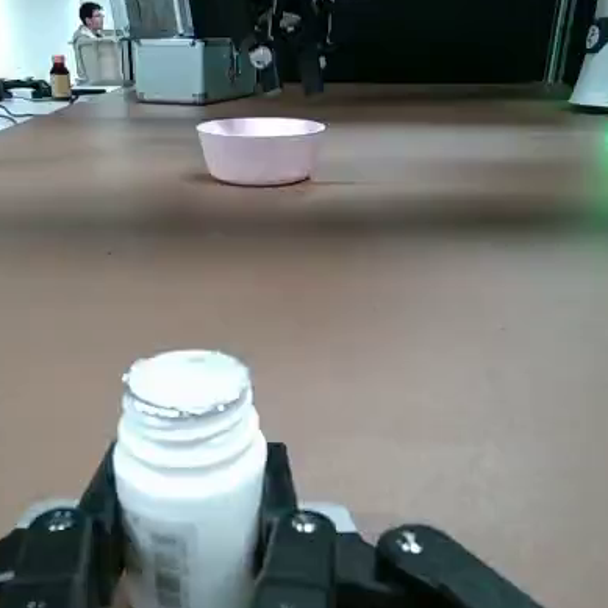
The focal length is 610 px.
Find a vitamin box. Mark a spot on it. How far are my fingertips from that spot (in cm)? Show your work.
Where the fingertips would meet: pixel (200, 472), depth: about 15.6 cm
Vitamin box: pixel (193, 524), depth: about 11.7 cm
Ahead = object depth - fingertip depth = 11.7 - 15.6 = -3.9 cm
Right of the fingertips: about 0.1 cm
Down from the fingertips: about -0.3 cm
Distance = sqrt(ahead^2 + right^2 + down^2) = sqrt((-3.9)^2 + 0.1^2 + (-0.3)^2) = 3.9 cm
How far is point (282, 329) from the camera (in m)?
0.282
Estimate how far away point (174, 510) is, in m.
0.116
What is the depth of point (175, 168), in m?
0.626
